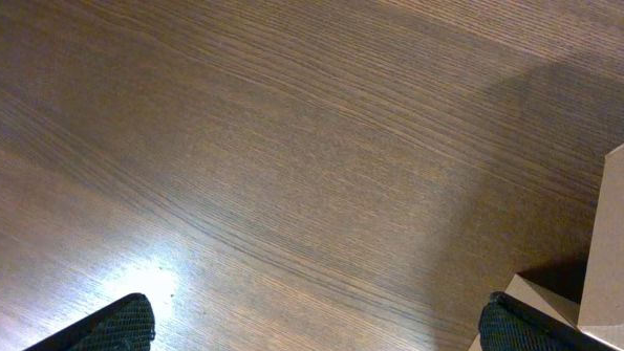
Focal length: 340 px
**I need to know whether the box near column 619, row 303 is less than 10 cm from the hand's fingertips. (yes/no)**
No.

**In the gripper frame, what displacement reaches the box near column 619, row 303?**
16.6 cm right, 6.7 cm down, 7.0 cm forward.

